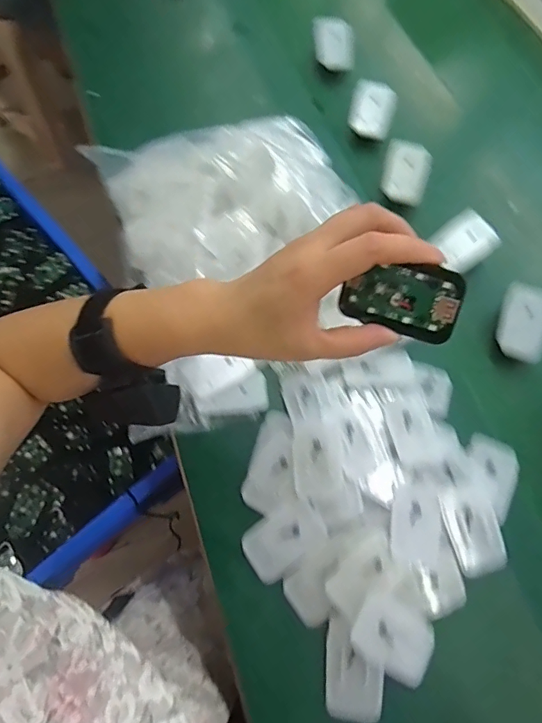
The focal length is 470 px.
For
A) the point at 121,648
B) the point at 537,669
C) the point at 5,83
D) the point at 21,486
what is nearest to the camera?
the point at 121,648

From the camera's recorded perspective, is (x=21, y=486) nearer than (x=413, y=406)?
No

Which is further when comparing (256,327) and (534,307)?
(534,307)

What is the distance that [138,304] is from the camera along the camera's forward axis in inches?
12.25

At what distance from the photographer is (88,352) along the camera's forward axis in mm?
315

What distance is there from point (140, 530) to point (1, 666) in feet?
2.892

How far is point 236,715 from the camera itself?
39.1 centimetres

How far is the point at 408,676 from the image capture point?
0.369 metres

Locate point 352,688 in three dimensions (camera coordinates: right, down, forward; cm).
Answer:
(6.4, 25.5, 36.7)

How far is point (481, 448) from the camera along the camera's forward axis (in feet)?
1.460

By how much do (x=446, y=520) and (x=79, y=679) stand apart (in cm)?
30.4

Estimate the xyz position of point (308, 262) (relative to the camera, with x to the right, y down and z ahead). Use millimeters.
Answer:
(21, -54, 258)

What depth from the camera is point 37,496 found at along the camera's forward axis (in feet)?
1.793

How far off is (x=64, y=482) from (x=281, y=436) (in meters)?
0.315

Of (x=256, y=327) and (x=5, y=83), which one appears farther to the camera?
(x=5, y=83)

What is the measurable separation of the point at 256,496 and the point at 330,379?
0.135 metres

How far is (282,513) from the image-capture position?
41.6 cm

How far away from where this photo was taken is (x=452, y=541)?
40.2 cm

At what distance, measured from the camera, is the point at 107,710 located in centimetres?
24.3

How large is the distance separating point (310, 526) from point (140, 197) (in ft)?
1.269

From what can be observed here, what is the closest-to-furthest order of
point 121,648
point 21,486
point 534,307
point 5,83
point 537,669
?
1. point 121,648
2. point 537,669
3. point 534,307
4. point 21,486
5. point 5,83

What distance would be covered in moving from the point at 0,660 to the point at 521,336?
48.6cm

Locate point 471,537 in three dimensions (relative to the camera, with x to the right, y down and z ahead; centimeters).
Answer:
(17.3, 15.1, 40.5)
